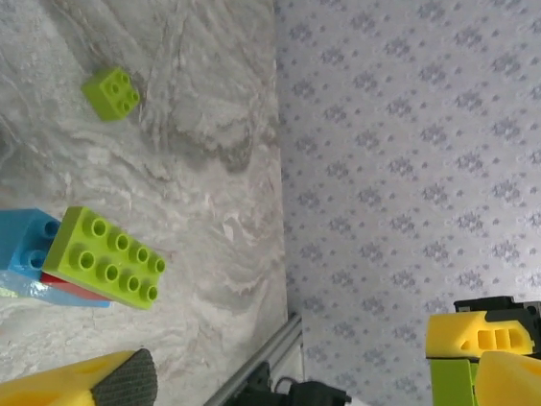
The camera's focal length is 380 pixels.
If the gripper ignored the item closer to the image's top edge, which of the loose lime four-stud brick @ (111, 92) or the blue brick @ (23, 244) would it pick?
The blue brick

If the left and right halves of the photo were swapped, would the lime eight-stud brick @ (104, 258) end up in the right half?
Yes

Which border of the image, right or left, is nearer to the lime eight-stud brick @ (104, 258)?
Left

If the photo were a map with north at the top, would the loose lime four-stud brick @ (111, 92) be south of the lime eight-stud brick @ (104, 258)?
No

